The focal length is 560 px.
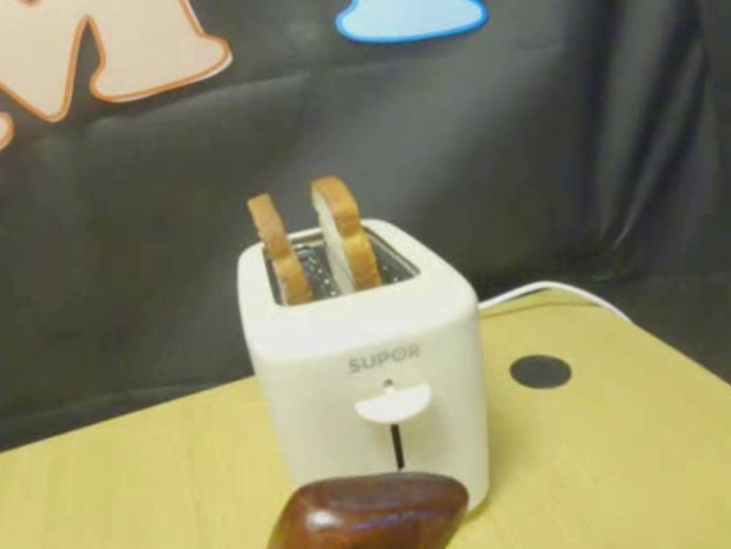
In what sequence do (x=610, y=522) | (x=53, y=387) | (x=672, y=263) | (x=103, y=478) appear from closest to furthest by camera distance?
1. (x=610, y=522)
2. (x=103, y=478)
3. (x=53, y=387)
4. (x=672, y=263)

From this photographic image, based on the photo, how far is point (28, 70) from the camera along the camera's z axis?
1.622 feet

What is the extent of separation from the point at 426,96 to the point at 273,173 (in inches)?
7.75

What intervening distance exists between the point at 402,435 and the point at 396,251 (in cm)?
14.3

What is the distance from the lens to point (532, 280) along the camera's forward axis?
0.659 meters

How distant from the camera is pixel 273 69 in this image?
0.566m

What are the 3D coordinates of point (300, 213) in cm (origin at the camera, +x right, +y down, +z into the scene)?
(-7.0, -7.8, 60.8)

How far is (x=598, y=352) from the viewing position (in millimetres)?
492

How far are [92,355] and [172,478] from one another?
0.272 meters

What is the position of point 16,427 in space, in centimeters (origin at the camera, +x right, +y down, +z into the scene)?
(-45.7, 20.3, 58.5)

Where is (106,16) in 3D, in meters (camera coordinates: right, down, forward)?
(-0.267, -0.355, 0.508)

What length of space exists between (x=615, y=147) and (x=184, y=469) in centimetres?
63.9

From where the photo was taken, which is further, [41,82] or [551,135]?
[551,135]

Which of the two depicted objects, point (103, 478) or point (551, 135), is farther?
point (551, 135)

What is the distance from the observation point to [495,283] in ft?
2.136

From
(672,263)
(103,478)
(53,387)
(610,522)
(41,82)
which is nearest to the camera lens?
(610,522)

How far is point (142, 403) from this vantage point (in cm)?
62.7

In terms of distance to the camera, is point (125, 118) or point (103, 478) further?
point (125, 118)

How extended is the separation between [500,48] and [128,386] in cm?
64.3

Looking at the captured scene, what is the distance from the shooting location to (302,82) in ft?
1.885

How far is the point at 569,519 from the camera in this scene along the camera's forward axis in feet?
0.993

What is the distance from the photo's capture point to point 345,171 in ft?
1.970

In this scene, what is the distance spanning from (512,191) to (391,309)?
410mm
